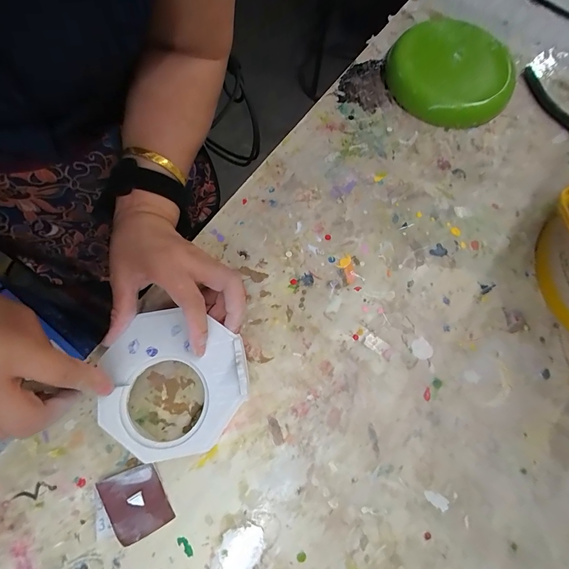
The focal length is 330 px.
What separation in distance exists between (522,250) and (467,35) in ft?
0.87

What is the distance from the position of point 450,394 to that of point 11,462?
385 millimetres

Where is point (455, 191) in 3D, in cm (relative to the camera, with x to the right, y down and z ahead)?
(18.9, -10.2, 36.5)

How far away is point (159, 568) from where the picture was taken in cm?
26.0

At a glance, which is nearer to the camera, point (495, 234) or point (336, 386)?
point (336, 386)

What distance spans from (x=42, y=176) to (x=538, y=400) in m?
0.53

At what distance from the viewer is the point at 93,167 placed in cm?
35.9

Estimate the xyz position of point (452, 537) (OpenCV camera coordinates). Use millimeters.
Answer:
(137, 207, 271)

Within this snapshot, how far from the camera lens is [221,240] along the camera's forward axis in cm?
34.4

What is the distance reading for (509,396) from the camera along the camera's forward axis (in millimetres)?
310

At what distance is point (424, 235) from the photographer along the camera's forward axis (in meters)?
0.35

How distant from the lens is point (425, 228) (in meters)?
0.35

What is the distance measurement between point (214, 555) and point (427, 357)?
246 millimetres

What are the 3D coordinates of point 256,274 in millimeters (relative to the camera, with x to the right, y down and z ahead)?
(-28, -10, 334)

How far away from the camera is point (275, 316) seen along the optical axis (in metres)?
0.32

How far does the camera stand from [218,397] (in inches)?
10.39

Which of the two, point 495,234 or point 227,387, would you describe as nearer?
point 227,387

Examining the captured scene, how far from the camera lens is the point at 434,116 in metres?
0.39

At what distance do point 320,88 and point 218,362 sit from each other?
1227mm

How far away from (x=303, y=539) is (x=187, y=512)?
3.80 inches
